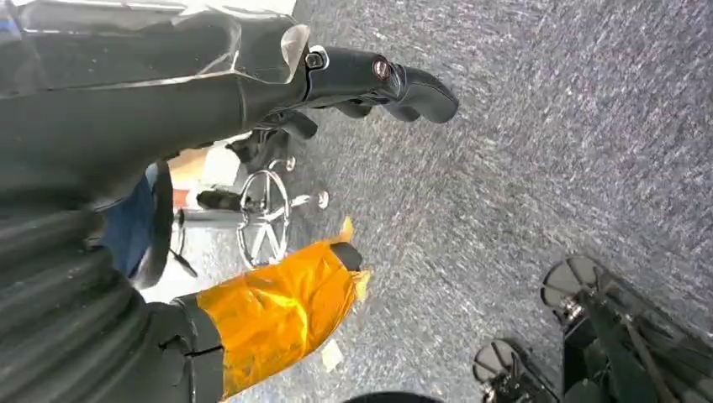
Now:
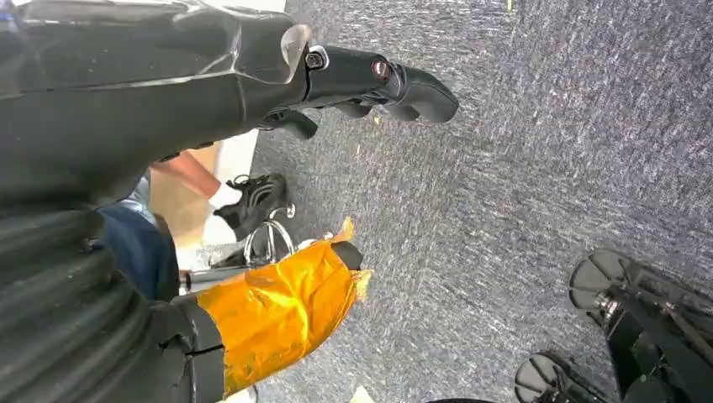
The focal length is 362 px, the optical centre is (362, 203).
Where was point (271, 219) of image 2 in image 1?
[270, 169]
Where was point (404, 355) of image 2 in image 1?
[377, 319]
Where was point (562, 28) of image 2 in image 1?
[593, 25]
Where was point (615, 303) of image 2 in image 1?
[580, 308]
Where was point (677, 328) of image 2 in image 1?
[629, 340]
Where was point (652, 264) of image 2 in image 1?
[624, 276]
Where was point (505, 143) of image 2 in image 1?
[511, 135]
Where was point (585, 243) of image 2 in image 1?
[566, 245]
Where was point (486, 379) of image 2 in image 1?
[449, 353]
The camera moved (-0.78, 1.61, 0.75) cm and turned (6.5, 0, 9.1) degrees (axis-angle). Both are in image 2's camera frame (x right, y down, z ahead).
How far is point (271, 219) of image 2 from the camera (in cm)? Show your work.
Match in image 1: (270, 169)
Lens distortion: small
Corrected for the turn = (270, 169) rotated by (-6.5, 0, -9.1) degrees = (269, 225)
Shift in y = 225 − 219 = 6 px, too small to triangulate
Depth ≈ 109.1 cm
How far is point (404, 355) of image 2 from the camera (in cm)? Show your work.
Match in image 1: (377, 319)
Lens distortion: small
Corrected for the turn = (377, 319) rotated by (-6.5, 0, -9.1) degrees = (400, 362)
Shift in y = 362 − 355 = 7 px, too small to triangulate
Depth ≈ 76.4 cm
